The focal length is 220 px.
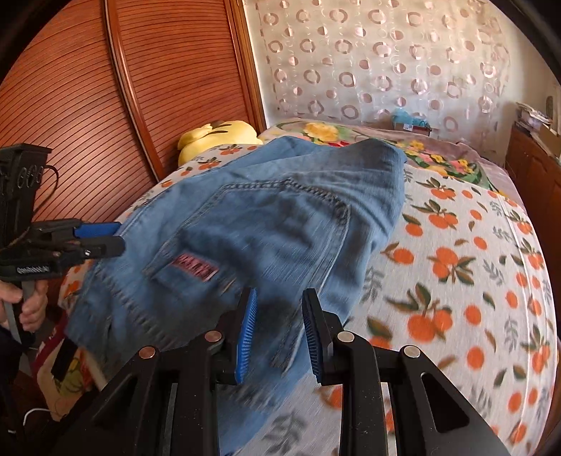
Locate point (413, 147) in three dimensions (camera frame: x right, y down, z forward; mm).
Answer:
(561, -344, 785)

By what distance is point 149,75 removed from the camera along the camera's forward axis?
2.295ft

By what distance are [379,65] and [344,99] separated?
459 millimetres

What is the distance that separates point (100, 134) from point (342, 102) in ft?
5.745

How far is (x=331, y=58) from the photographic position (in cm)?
141.8

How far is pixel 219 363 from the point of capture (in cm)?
6.2

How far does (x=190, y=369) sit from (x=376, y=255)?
0.176 meters

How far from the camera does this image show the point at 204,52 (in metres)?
0.903

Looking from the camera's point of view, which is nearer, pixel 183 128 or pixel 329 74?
pixel 183 128

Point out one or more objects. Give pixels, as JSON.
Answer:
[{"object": "wooden slatted door", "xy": [84, 102]}, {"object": "jeans", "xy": [263, 210]}]

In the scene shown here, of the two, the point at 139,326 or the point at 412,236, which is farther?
the point at 412,236

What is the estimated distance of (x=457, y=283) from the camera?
14.8 cm

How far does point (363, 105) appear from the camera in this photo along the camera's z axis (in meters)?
1.578

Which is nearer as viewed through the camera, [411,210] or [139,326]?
[139,326]

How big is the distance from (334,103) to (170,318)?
1.998 m

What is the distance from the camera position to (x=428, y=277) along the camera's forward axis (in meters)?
0.161

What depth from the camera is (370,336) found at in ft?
0.444

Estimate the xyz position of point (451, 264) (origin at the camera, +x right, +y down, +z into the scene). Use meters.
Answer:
(0.160, 0.032, 0.163)
